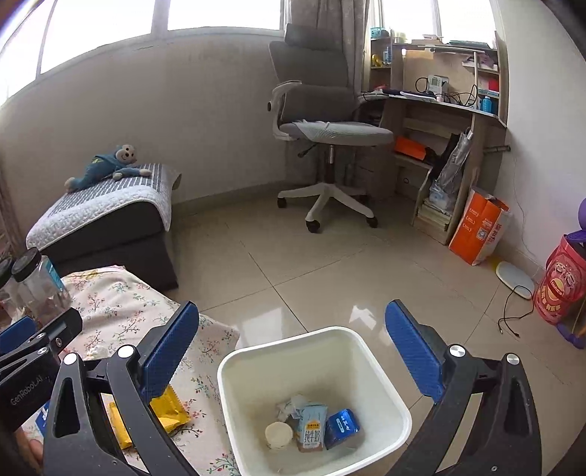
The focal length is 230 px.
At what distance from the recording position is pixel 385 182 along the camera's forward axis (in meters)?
1.428

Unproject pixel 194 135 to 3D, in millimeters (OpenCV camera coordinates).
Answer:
(-520, -544, 1060)

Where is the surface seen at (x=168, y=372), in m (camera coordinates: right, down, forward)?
(-0.050, 0.054, 0.072)

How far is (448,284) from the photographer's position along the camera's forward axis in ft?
2.510

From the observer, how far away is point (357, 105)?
1.174 m

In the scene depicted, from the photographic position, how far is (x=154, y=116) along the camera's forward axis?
892 mm

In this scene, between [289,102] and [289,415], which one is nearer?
[289,415]

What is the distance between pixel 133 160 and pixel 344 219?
1068mm

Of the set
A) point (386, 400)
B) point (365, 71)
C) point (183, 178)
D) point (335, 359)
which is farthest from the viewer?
point (365, 71)

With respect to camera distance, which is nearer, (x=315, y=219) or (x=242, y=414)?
(x=242, y=414)

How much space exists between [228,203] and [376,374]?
1.250m

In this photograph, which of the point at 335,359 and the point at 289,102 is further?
the point at 289,102

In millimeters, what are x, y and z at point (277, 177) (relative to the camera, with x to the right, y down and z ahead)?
(-101, -387, 1436)

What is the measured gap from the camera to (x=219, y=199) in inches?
51.32

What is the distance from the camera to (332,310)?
2.289ft

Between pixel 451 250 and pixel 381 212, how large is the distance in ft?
1.580

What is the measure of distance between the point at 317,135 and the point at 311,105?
0.362 metres

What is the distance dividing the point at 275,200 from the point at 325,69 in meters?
0.855

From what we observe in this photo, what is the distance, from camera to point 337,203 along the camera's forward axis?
136.8 centimetres

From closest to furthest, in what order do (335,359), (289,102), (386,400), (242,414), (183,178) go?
1. (386,400)
2. (242,414)
3. (335,359)
4. (289,102)
5. (183,178)

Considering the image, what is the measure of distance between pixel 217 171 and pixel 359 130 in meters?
0.796

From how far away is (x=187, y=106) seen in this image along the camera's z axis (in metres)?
0.959

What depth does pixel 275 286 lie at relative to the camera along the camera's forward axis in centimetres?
78.5
